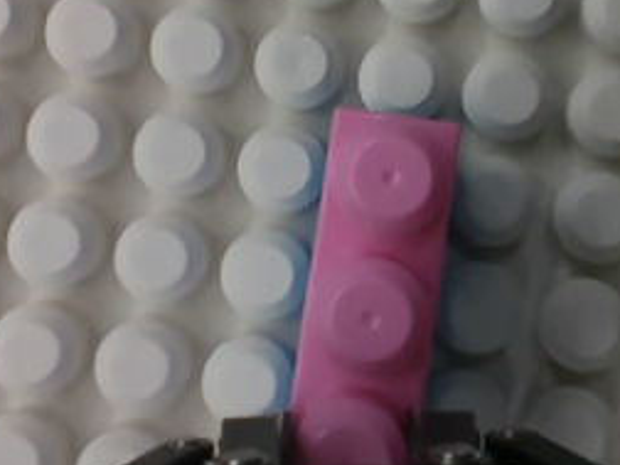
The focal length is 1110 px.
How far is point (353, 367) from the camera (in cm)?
25.4
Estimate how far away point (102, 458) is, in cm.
32.0
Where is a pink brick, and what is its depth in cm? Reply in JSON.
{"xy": [370, 316], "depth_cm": 25.5}
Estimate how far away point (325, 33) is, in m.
0.334
